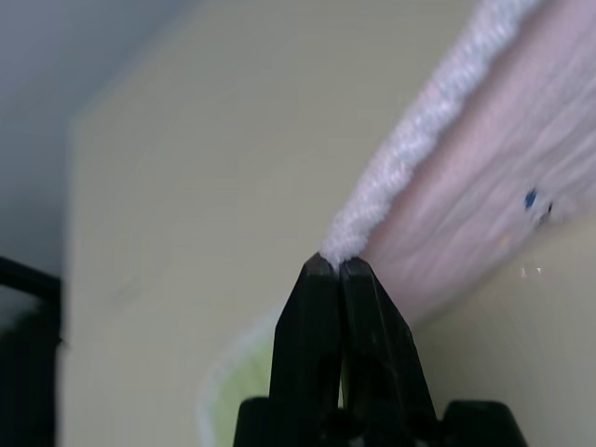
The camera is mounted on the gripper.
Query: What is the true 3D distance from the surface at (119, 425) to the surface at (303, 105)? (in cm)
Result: 36.9
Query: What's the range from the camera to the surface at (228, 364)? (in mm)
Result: 246
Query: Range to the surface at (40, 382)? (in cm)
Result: 115.4
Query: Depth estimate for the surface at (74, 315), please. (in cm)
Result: 46.3
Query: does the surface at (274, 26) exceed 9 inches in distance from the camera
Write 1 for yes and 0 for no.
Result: 1
